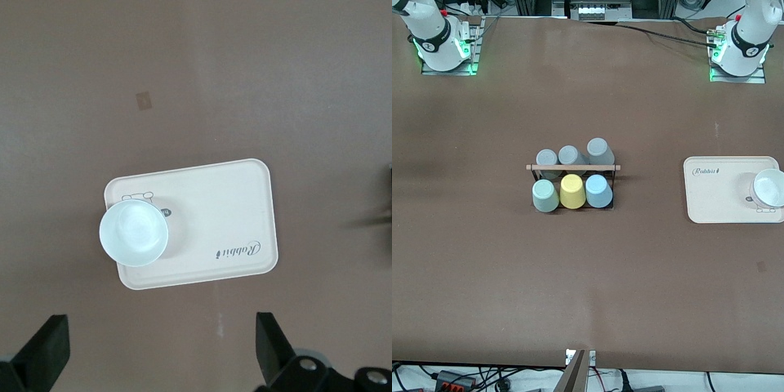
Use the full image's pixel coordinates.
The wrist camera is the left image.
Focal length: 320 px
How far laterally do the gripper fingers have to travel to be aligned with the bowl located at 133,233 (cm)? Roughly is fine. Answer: left: 8 cm
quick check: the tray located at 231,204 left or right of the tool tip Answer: right
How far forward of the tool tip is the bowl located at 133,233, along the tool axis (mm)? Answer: 420 mm
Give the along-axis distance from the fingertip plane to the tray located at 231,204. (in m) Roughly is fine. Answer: 0.43 m
